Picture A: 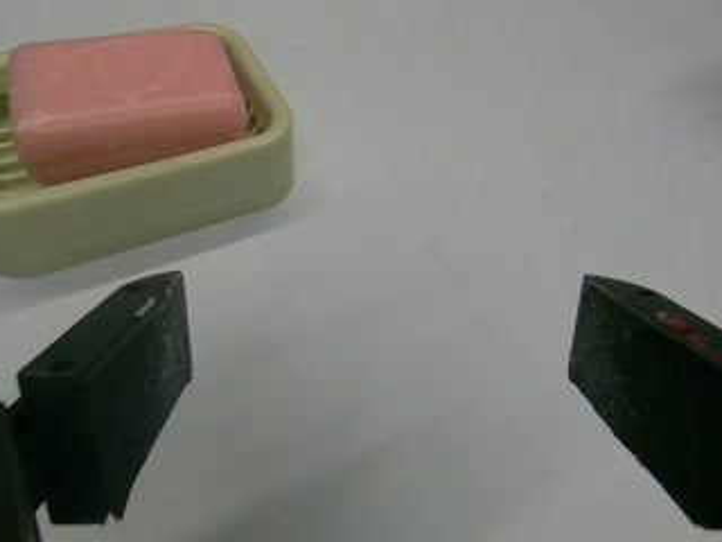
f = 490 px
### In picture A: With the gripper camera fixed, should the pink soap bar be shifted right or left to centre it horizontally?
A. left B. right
B

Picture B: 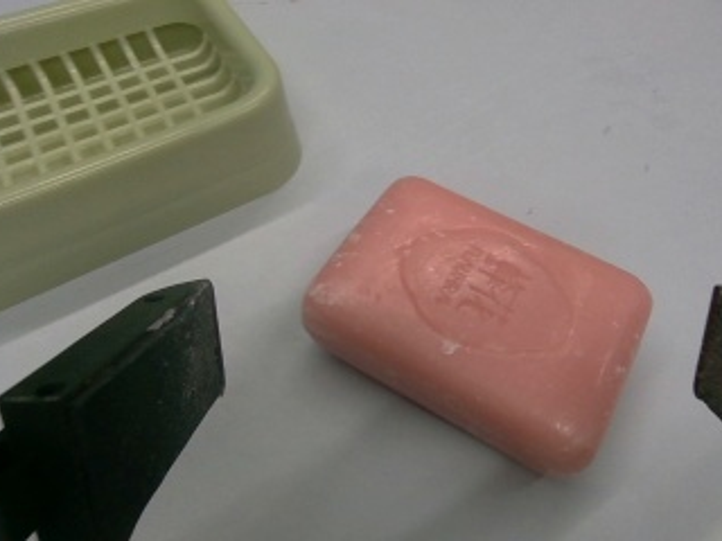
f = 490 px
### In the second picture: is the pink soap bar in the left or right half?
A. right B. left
A

